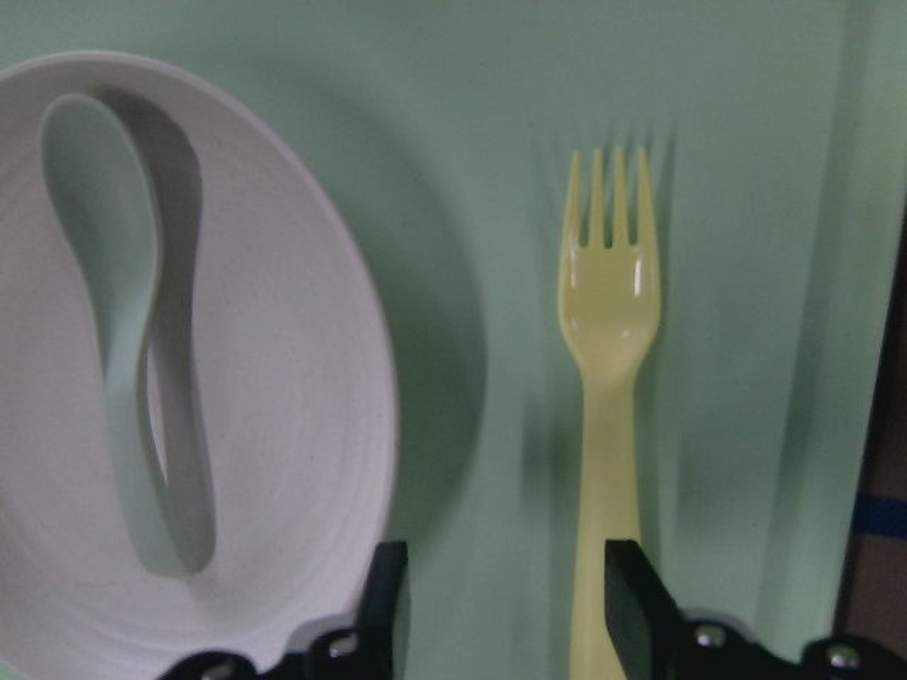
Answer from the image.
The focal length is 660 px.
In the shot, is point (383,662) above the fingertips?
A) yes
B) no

B) no

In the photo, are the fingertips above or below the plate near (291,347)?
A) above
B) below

B) below

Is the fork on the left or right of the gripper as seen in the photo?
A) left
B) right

B) right

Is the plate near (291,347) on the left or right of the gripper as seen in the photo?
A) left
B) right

A) left

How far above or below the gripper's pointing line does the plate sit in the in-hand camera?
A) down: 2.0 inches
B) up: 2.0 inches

B) up: 2.0 inches

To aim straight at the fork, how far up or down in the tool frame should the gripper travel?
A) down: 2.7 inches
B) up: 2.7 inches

B) up: 2.7 inches

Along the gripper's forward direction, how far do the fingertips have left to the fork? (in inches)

0.8 inches

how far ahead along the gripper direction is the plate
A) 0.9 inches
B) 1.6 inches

B) 1.6 inches

